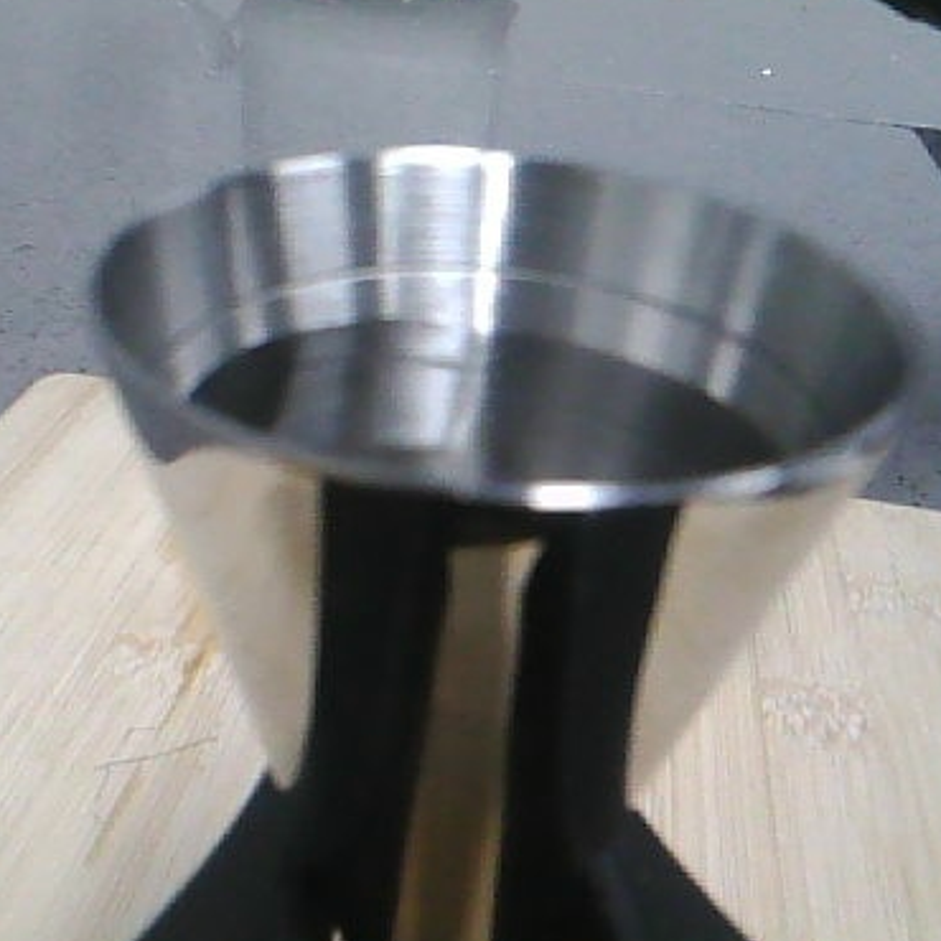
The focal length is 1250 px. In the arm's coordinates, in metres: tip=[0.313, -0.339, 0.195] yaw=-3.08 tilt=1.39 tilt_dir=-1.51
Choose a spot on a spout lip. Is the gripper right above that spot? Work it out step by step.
Spout lip: pixel (232, 270)
Going straight down, the gripper lands at: (437, 837)
Error right in the picture: about -0.018 m
Error up in the picture: about 0.000 m
Picture right, in the arm's axes = (cos(yaw), sin(yaw)) = (cos(-3.08), sin(-3.08)) = (-0.998, -0.062)
Picture up, in the arm's axes = (-sin(yaw), cos(yaw)) = (0.062, -0.998)
Move = error right * picture right + error up * picture up = -0.018 * (-0.998, -0.062) + 0.000 * (0.062, -0.998) = (0.018, 0.001) m
New position = tip + move = (0.313, -0.339) + (0.018, 0.001) = (0.331, -0.338) m
Distance to move = sqrt(0.018^2 + 0.001^2) = 0.018 m
Lined up (within 0.02 m)? 0.018 < 0.02, so yes
